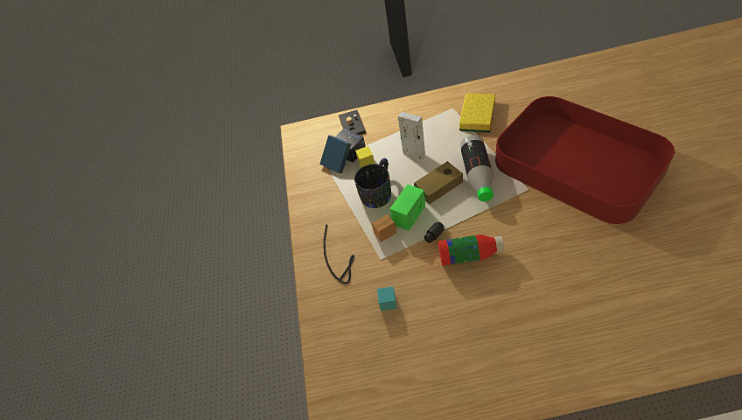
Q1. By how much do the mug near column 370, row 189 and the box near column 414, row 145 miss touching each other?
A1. approximately 2.4 in

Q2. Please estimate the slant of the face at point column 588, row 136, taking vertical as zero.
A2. approximately 90°

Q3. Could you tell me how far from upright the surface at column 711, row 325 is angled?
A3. approximately 90°

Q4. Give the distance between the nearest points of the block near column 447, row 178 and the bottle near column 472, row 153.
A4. approximately 0.3 in

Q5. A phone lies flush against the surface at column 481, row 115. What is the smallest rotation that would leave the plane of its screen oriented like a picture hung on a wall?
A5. approximately 90°

